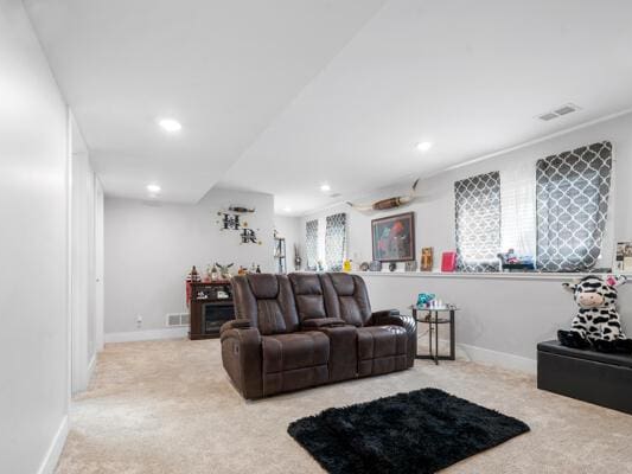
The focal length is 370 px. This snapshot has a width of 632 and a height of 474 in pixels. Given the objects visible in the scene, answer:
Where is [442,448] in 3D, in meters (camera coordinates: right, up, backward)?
(0.75, -1.25, -2.17)

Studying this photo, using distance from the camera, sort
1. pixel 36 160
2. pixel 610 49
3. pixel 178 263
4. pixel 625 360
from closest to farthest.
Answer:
pixel 36 160
pixel 610 49
pixel 625 360
pixel 178 263

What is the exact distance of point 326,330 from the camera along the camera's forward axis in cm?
356

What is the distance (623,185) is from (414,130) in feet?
6.20

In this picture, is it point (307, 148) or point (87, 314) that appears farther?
point (307, 148)

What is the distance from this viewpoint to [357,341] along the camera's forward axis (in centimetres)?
357

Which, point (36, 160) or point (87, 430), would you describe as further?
point (87, 430)

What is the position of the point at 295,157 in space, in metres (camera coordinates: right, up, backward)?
(-0.25, 0.99, -4.63)

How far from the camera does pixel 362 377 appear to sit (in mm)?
3635

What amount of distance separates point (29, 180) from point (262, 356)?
2.06 meters

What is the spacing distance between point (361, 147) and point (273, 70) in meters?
2.23

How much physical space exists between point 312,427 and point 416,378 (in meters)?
1.50

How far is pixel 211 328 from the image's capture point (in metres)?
5.90

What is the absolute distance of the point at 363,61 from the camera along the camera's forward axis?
2.43 meters

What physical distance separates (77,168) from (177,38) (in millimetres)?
2314

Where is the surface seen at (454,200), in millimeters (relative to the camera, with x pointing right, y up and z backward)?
(1851, 481, -4880)

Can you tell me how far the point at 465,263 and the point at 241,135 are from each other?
3185mm

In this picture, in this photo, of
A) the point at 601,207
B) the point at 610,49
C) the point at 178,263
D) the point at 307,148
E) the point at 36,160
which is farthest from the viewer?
the point at 178,263

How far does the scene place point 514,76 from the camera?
258cm

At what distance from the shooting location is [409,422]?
2553mm

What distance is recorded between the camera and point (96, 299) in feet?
15.3

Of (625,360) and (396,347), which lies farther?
(396,347)

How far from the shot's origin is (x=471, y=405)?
9.24 feet
